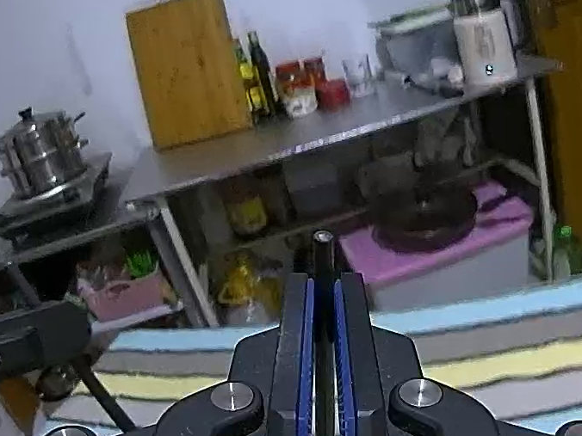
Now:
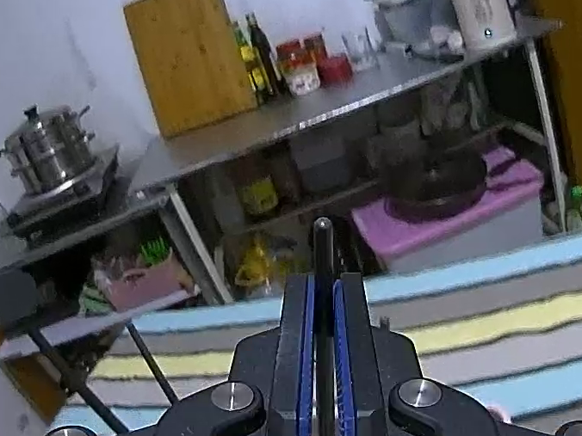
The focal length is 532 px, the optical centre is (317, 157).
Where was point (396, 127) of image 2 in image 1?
[389, 157]
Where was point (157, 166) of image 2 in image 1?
[149, 178]
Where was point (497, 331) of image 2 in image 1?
[490, 375]
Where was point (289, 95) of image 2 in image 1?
[285, 116]
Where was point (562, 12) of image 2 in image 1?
[563, 53]
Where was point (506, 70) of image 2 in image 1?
[503, 107]
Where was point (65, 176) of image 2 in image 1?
[56, 181]
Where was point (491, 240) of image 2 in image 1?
[477, 275]
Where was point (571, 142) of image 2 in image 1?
[562, 182]
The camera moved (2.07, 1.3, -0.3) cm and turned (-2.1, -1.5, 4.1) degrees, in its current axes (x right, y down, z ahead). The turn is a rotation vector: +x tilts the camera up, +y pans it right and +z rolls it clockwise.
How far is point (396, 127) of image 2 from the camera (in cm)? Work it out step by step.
In image 1: (389, 157)
Lens distortion: small
Corrected for the turn = (389, 157) rotated by (2.1, 1.5, -4.1) degrees = (402, 132)
Shift in x = 402 - 396 = 6 px, too small to triangulate
Depth: about 164.1 cm
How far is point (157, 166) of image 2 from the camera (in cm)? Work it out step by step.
In image 1: (149, 178)
Lens distortion: too large to triangulate
Depth: about 135.4 cm
